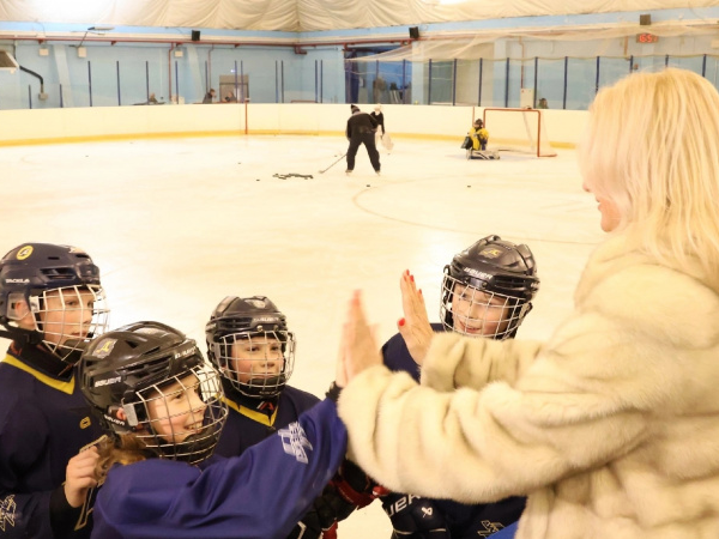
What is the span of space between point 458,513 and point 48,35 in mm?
26481

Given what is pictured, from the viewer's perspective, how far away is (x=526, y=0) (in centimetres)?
2551

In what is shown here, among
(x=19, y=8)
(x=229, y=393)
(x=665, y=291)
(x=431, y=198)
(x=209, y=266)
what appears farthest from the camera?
(x=19, y=8)

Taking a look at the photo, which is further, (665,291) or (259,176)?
(259,176)

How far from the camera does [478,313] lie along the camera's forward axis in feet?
8.18

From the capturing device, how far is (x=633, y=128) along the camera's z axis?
134 cm

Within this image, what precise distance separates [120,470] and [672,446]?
2.83ft

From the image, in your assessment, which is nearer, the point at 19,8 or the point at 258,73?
the point at 19,8

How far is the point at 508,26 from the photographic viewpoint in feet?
84.9

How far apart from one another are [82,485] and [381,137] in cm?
1656

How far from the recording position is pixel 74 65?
89.1ft

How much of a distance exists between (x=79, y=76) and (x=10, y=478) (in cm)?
2705

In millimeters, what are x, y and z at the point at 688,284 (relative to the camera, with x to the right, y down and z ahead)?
(446, 20, 1225)

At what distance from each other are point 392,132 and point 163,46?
9380mm

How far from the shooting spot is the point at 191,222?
404 inches

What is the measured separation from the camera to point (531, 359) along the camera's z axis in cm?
161

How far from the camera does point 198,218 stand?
1052 centimetres

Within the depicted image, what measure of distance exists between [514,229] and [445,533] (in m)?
7.72

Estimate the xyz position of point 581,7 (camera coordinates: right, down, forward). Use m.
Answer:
(6.01, -7.08, 24.34)

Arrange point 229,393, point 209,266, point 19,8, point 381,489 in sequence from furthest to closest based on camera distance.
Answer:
point 19,8, point 209,266, point 229,393, point 381,489

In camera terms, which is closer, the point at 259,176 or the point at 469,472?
the point at 469,472

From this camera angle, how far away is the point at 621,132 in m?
1.36

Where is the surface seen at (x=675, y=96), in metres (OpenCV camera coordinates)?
(0.47, -0.26, 1.34)
